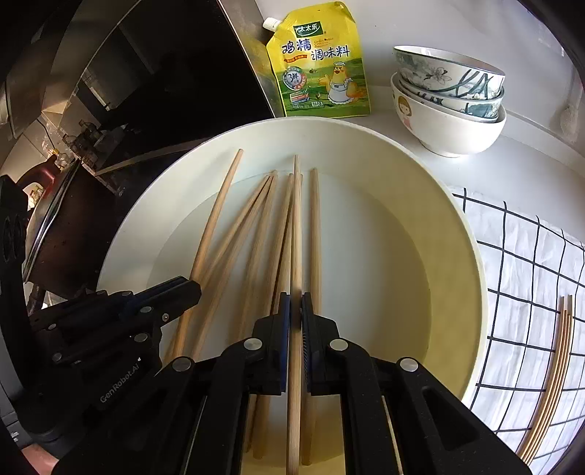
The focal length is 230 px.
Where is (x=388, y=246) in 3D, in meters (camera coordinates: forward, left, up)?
(0.153, -0.069, 0.002)

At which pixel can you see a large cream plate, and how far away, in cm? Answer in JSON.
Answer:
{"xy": [457, 255], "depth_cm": 9.5}

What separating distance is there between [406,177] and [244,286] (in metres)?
0.139

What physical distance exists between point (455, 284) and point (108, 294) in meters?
0.274

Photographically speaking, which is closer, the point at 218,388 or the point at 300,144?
the point at 218,388

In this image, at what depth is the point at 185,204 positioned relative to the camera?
21.8 cm

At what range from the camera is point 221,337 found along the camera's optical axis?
15.7 cm

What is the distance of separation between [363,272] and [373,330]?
0.041 m

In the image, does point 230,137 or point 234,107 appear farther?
point 234,107

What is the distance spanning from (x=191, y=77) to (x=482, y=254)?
1.297ft

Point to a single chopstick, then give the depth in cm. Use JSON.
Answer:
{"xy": [296, 226], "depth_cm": 16.5}

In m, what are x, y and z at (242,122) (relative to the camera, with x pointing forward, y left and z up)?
(0.285, 0.075, 0.186)

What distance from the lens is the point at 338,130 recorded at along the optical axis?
147 millimetres

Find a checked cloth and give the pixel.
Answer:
[530,274]

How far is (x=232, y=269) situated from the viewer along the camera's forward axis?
0.589 feet

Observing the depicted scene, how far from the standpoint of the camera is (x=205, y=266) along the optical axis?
186 mm

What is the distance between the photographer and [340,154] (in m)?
0.164

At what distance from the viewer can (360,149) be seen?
0.481 feet

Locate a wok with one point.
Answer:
(62, 226)

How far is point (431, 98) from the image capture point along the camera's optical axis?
13.5cm

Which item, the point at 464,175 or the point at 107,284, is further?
the point at 464,175

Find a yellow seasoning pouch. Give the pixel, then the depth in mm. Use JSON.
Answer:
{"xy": [321, 65], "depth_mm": 220}
